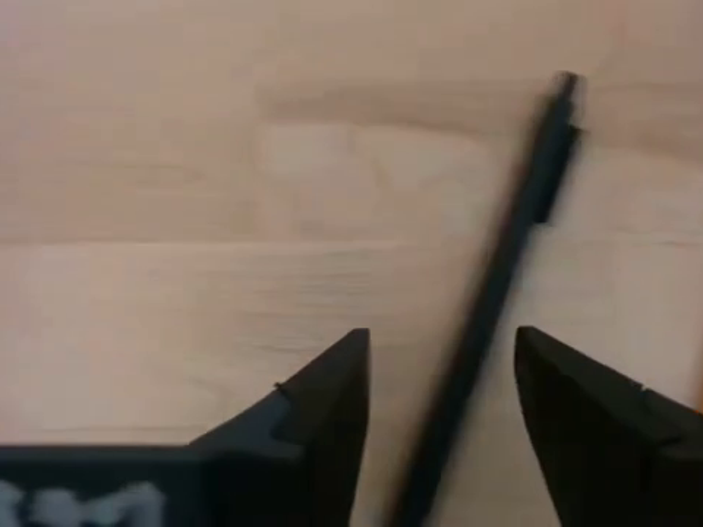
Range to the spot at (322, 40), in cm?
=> 13.9 cm or so.
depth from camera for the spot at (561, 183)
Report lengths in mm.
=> About 123 mm.
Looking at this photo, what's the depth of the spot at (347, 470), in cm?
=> The camera is 8.0 cm from the spot at (347, 470).
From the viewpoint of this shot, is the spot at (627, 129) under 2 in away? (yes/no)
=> no
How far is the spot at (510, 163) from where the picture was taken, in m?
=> I'd say 0.125 m.
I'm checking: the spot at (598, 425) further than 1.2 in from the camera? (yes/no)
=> yes
